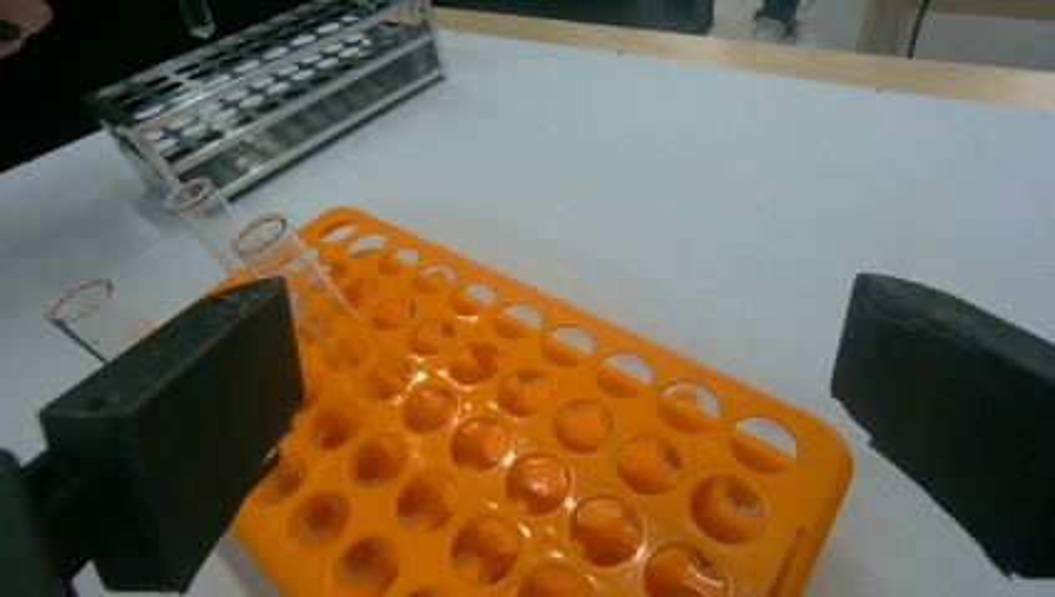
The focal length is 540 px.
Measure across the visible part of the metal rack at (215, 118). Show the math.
True size: about 24.9 cm
Edges: (127, 158), (435, 29)
Size in pixels = sqrt((435 - 127)^2 + (158 - 29)^2) = 334 px
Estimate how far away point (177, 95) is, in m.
0.351
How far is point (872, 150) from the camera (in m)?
0.314
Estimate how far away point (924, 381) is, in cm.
7.0
